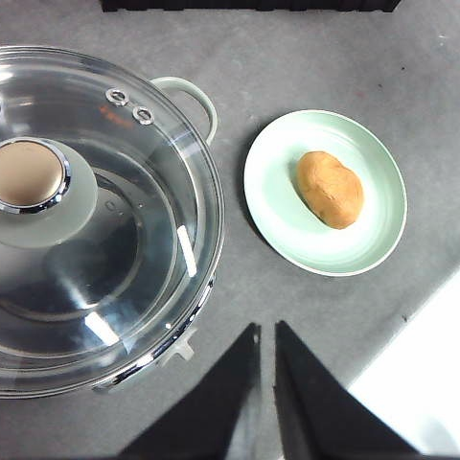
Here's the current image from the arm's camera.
Turning the photo upside down by flipping it top to bottom, on which side would the potato at column 331, row 187 appear, right or left?
Answer: right
Suppose the photo fades out column by column, beginning on the right. Is the potato at column 331, row 187 gone before the middle of the picture?
Answer: yes
If you need the shorter item, which of the potato at column 331, row 187 or the green plate at column 326, row 251 should you not choose?
Answer: the green plate
